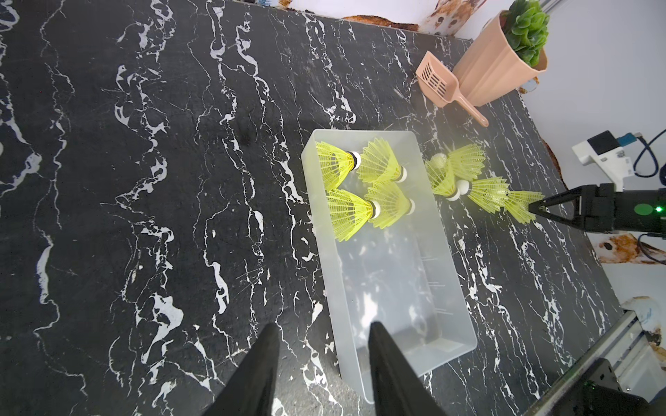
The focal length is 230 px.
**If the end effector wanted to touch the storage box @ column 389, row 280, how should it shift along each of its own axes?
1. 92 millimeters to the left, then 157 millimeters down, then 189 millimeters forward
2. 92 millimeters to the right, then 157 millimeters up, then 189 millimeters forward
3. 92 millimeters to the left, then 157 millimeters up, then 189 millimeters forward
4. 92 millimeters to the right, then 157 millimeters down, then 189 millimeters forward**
4

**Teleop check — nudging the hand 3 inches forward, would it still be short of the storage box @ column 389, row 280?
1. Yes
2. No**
1

